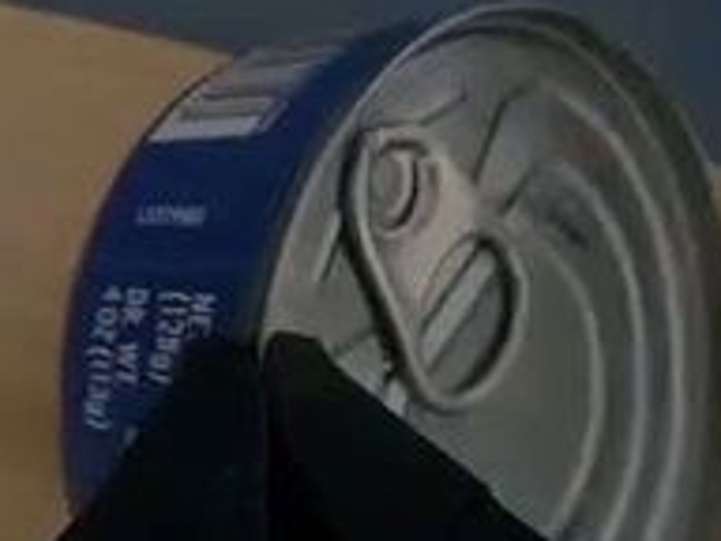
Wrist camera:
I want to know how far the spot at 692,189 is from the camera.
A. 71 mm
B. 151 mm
B

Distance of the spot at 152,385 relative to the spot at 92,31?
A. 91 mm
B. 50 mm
A

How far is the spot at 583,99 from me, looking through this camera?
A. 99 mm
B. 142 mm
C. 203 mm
B

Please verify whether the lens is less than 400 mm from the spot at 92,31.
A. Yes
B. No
A

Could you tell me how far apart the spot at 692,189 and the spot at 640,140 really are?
9 mm.

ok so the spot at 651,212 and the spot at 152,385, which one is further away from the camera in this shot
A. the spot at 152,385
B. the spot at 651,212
B

